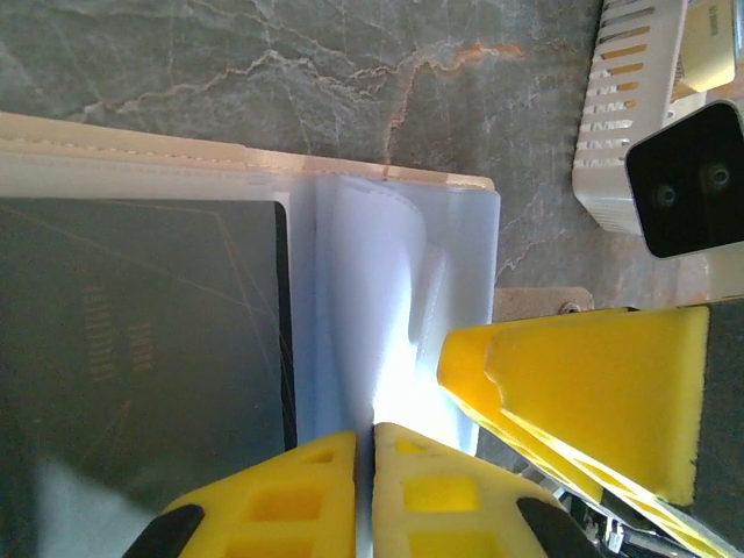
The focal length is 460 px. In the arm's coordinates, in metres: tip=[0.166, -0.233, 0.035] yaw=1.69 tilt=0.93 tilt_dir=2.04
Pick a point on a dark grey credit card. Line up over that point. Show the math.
Dark grey credit card: pixel (141, 350)
Going straight down, the gripper lands at: (288, 413)
Error right in the picture ≈ -0.032 m
Error up in the picture ≈ 0.024 m
Picture right, in the arm's axes = (cos(yaw), sin(yaw)) = (cos(1.69), sin(1.69)) = (-0.119, 0.993)
Picture up, in the arm's axes = (-sin(yaw), cos(yaw)) = (-0.993, -0.119)
Move = error right * picture right + error up * picture up = -0.032 * (-0.119, 0.993) + 0.024 * (-0.993, -0.119) = (-0.020, -0.035) m
Target = tip + move = (0.166, -0.233) + (-0.020, -0.035) = (0.146, -0.268) m
Length of the move = sqrt((-0.020)^2 + (-0.035)^2) = 0.040 m
Lined up to begin with (within 0.02 m)? 0.040 >= 0.02, so no
